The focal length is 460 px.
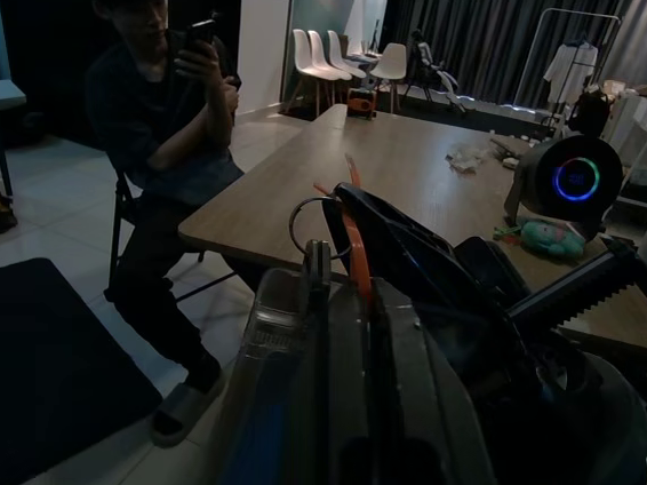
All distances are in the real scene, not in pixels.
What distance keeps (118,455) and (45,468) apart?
0.145 metres

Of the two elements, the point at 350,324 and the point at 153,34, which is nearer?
the point at 350,324

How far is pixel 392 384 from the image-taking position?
0.240ft

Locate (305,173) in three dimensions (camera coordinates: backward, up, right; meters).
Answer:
(-0.962, 0.146, -0.036)

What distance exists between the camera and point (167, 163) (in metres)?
1.303

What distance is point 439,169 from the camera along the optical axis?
109.3 centimetres

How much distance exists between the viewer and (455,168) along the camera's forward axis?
3.675 feet

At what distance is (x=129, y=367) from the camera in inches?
50.15

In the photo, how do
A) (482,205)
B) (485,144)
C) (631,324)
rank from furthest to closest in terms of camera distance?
(485,144)
(482,205)
(631,324)

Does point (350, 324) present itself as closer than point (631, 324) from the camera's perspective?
Yes

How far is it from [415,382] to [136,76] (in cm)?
140.2

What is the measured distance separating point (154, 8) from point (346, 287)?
4.377ft

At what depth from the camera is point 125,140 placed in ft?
4.159

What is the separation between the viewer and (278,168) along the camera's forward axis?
962mm

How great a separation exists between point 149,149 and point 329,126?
0.516 meters

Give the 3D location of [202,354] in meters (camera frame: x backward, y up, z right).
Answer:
(-1.196, -0.290, -0.313)

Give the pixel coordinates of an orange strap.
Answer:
(357, 252)

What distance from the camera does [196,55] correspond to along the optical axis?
1155 millimetres
